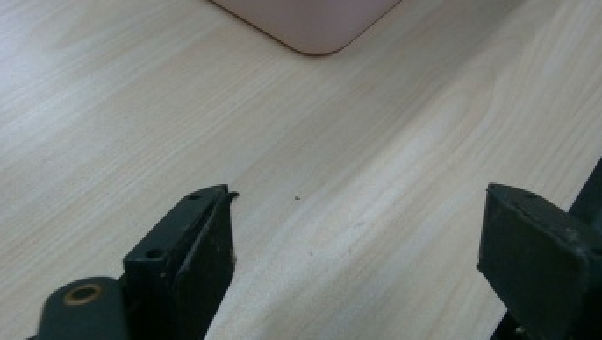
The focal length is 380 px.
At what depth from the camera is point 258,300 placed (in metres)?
0.132

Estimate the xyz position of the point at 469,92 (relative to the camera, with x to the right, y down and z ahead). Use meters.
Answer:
(0.081, -0.037, 0.178)

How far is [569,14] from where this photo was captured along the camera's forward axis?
20.5cm

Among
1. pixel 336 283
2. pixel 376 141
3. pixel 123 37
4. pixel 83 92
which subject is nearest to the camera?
pixel 336 283

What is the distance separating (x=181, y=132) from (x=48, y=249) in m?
0.069

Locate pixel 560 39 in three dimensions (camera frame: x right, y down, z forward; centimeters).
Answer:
(13.9, -7.0, 19.5)

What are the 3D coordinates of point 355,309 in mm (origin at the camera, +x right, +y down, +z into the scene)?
(19, 48, 128)

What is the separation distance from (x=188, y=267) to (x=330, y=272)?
0.244 ft

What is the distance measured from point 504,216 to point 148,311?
0.248ft

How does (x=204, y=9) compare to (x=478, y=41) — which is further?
(x=204, y=9)

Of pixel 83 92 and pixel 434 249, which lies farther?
pixel 83 92

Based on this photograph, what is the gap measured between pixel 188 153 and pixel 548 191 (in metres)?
0.151

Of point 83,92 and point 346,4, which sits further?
point 83,92

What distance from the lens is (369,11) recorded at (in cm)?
19.6

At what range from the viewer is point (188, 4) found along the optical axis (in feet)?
0.751

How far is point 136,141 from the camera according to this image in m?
0.175

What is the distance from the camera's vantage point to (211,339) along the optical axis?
126mm

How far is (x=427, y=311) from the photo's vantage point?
0.412 ft

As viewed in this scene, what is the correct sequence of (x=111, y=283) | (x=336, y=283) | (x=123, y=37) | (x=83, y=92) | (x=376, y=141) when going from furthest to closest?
(x=123, y=37), (x=83, y=92), (x=376, y=141), (x=336, y=283), (x=111, y=283)

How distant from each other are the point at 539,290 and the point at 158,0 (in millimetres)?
242

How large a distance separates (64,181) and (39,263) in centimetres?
3.6

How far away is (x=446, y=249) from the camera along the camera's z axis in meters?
0.137

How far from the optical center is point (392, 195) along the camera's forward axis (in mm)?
151
